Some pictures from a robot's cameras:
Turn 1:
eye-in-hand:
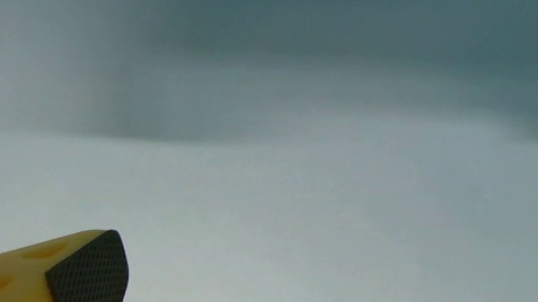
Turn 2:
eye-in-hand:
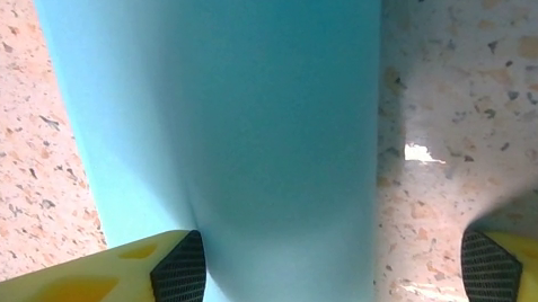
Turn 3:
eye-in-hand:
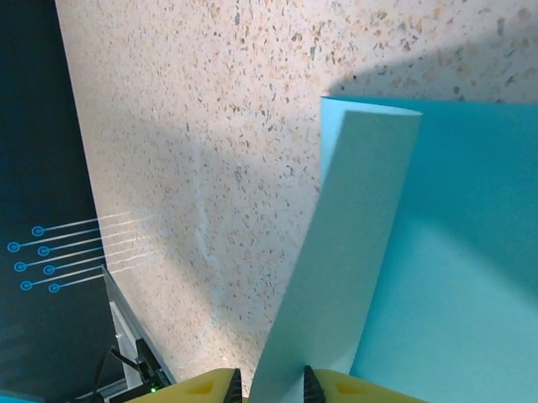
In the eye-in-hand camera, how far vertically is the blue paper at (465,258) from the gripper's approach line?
Up 20 millimeters.
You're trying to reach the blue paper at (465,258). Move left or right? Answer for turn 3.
Right.
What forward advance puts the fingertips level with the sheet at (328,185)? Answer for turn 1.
30 millimeters.
